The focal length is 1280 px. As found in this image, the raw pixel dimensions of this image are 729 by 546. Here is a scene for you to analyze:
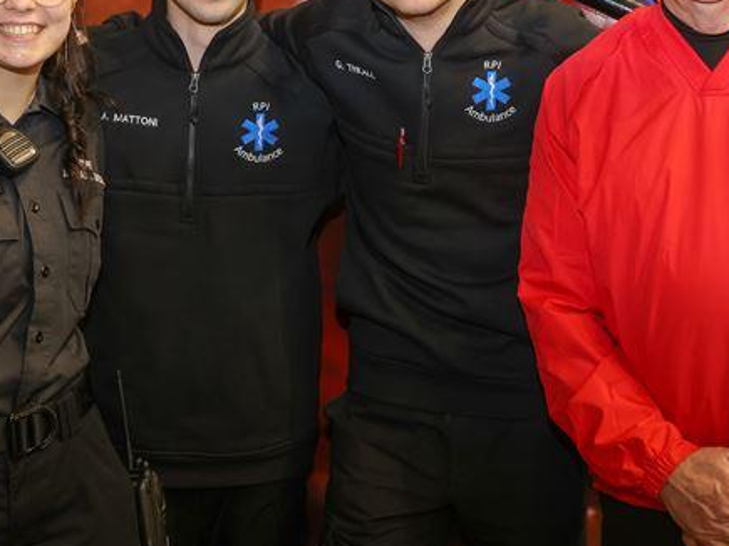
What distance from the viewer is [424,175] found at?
6.62 ft

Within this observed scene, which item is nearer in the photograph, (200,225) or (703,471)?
(703,471)

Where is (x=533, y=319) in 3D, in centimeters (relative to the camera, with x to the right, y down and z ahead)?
(24, 7, 182)

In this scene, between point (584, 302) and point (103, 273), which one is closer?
point (584, 302)

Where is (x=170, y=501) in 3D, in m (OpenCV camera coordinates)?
(-0.31, 0.37, 2.21)

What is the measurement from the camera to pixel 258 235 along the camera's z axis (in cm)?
214

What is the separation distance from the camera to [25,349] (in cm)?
194

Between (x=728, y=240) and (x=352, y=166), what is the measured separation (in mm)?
707

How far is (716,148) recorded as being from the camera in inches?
66.9

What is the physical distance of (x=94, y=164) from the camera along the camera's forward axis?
2047mm

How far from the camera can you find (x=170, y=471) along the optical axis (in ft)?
7.12

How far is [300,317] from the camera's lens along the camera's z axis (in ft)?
7.16

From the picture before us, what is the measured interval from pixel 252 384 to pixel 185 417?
0.12 meters

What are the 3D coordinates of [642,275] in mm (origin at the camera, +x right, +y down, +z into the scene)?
(384, 5, 1738)

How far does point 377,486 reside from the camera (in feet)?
6.74

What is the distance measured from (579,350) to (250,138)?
2.25ft

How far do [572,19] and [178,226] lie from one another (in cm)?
73

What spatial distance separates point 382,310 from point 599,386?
0.44 metres

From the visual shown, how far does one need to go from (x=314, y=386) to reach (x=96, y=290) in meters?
0.39

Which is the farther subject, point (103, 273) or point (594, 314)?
point (103, 273)

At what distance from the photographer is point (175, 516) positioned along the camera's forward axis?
2.22 meters
